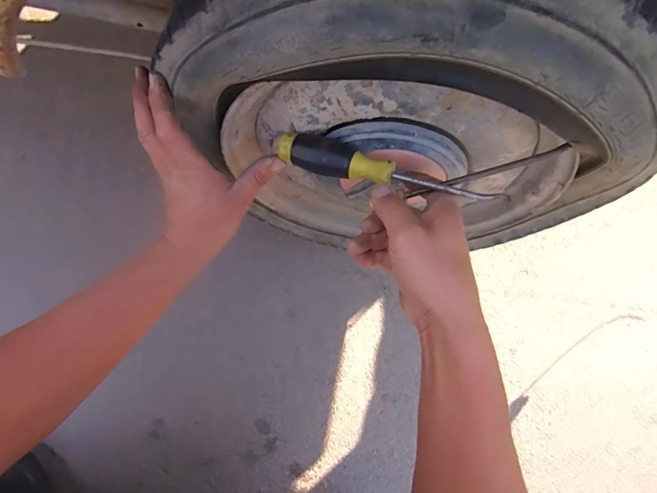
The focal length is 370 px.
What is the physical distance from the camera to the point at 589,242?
0.649 metres

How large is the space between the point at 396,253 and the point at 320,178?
0.165m

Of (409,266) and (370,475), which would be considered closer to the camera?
(409,266)

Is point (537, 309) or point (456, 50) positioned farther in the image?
point (537, 309)

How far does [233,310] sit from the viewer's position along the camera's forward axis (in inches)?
23.95

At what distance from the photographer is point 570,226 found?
65.7 centimetres

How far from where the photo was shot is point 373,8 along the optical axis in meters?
0.193

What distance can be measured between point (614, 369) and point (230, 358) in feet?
2.040

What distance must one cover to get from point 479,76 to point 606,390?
61.3 centimetres

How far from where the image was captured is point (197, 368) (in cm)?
58.7

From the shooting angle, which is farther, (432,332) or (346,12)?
(432,332)

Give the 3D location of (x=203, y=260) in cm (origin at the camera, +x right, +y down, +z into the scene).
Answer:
(-11.5, 1.3, 33.5)

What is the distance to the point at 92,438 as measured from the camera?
55.7 cm

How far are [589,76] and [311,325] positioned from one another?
1.608ft

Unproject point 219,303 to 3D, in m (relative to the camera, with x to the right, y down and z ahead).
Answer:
(-0.181, 0.095, 0.609)

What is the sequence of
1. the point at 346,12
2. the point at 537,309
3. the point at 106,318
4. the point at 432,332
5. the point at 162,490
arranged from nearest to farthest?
the point at 346,12 → the point at 432,332 → the point at 106,318 → the point at 162,490 → the point at 537,309

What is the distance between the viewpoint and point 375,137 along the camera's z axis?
309 millimetres

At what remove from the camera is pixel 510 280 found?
636 mm

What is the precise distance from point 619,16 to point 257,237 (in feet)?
1.758

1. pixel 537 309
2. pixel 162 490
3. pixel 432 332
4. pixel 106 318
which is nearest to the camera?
pixel 432 332

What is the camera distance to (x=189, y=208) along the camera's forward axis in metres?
0.314

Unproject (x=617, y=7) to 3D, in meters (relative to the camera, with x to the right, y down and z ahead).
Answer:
(0.148, -0.122, 0.187)

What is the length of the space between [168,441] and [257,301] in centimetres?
24.7
